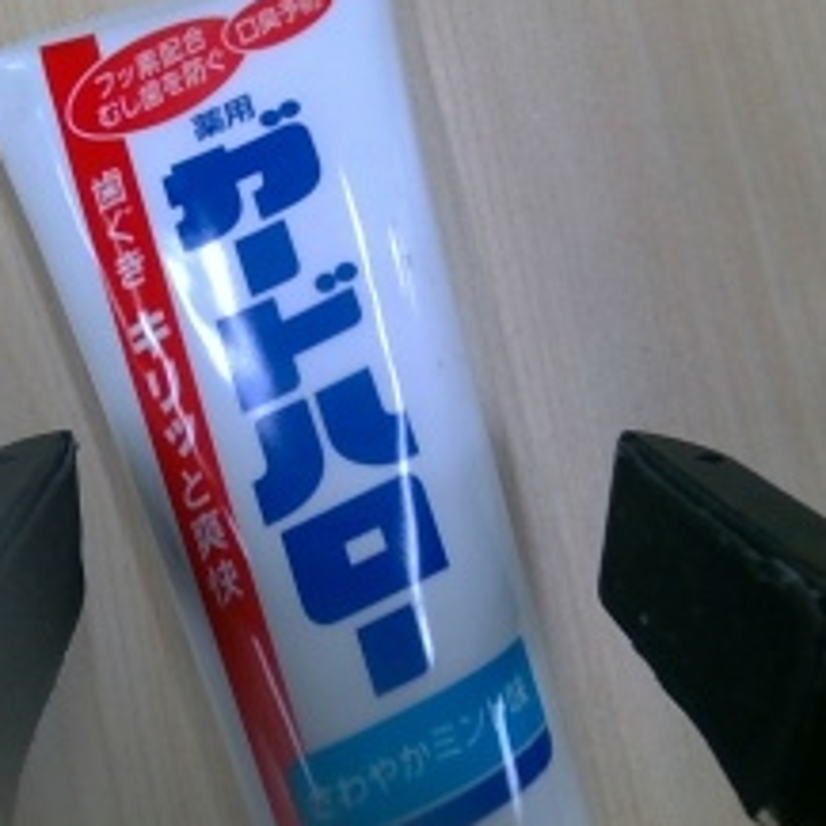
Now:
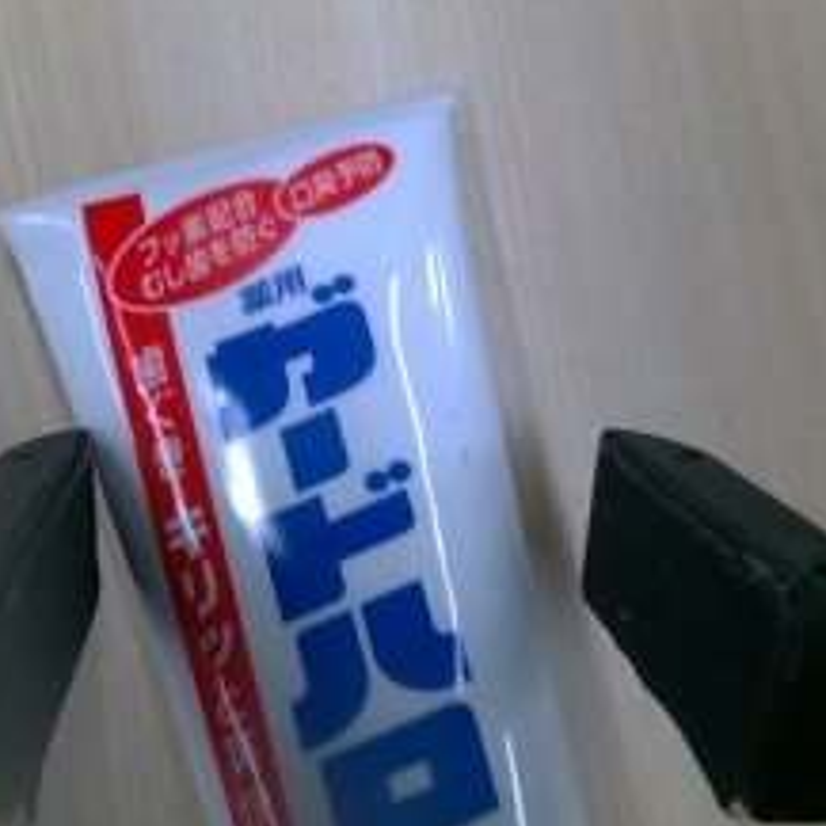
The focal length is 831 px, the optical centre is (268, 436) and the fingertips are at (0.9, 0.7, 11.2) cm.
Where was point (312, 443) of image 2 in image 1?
[265, 250]
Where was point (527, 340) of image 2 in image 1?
[466, 184]
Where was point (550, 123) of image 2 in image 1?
out of view
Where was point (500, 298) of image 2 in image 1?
[440, 145]
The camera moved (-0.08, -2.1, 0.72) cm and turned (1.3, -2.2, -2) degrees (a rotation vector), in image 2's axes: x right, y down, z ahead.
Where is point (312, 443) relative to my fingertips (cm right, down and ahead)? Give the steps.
Match in image 1: (265, 250)
Lens distortion: small
Corrected for the turn = (265, 250) rotated by (-1.3, 2.2, 2) degrees = (303, 270)
Parallax in y = 270 - 443 = -173 px
Pixels from centre = 270 - 436 = -166 px
Depth = (focal length · move down - pixels from centre · move ahead) / parallax = (831 · (-2.1) - (-166) · 0.72) / (-173) = (-1745.1 - (-119.52)) / (-173) = -1625.58 / (-173) = 9.4 cm
Right of the camera = (x - centre x) · depth / focal length = (312 - 268) · 9.4 / 831 = 0.5 cm
Down from the camera = (y - centre y) · depth / focal length = (443 - 436) · 9.4 / 831 = 0.1 cm
From the fingertips = (right, down, depth) - fingertips = (0.5, 0.1, 9.4) - (0.9, 0.7, 11.2) = (-0.4, -0.6, -1.8) cm
Between the fingers? maybe
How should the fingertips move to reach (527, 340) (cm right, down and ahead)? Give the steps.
Match in image 1: (466, 184)
Lens distortion: small
Corrected for the turn = (466, 184) rotated by (-1.3, 2.2, 2) degrees = (507, 210)
Parallax in y = 210 - 340 = -130 px
Pixels from centre = 210 - 436 = -226 px
Depth = (focal length · move down - pixels from centre · move ahead) / parallax = (831 · (-2.1) - (-226) · 0.72) / (-130) = (-1745.1 - (-162.72)) / (-130) = -1582.38 / (-130) = 12.2 cm
Right of the camera = (x - centre x) · depth / focal length = (527 - 268) · 12.2 / 831 = 3.8 cm
Down from the camera = (y - centre y) · depth / focal length = (340 - 436) · 12.2 / 831 = -1.4 cm
From the fingertips = (right, down, depth) - fingertips = (3.8, -1.4, 12.2) - (0.9, 0.7, 11.2) = (2.9, -2.1, 1.0) cm
Between the fingers? no
